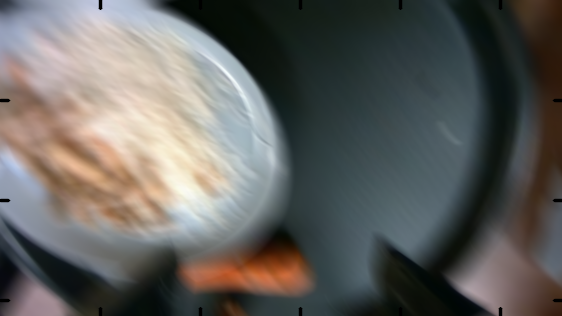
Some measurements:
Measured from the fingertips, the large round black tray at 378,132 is 130 millimetres away.
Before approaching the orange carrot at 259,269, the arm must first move 16 millimetres to the left and 92 millimetres down.
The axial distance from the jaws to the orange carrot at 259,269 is 81 millimetres.
